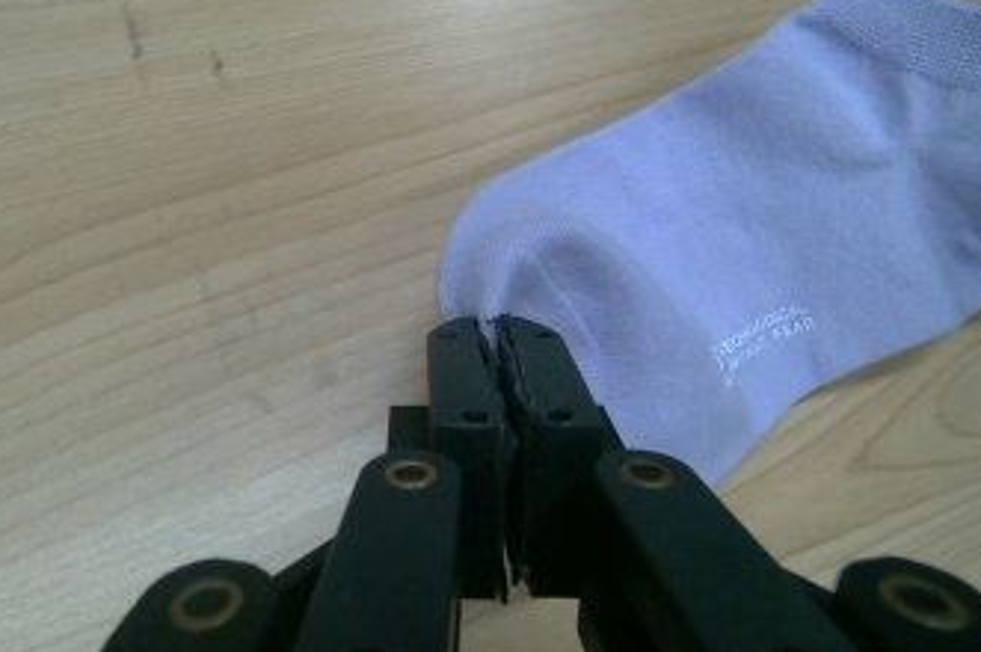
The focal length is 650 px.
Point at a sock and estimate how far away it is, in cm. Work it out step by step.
Location: (780, 226)
Endpoints: (697, 80), (861, 365)
Size in the image = √((861 - 697)² + (365 - 80)²) = 329 px
Actual size ≈ 8.5 cm
Distance = focal length × actual size / size in the image = 650 × 8.5 / 329 = 16.8 cm
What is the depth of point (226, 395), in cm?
14.9
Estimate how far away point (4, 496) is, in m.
0.136
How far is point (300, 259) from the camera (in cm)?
16.5
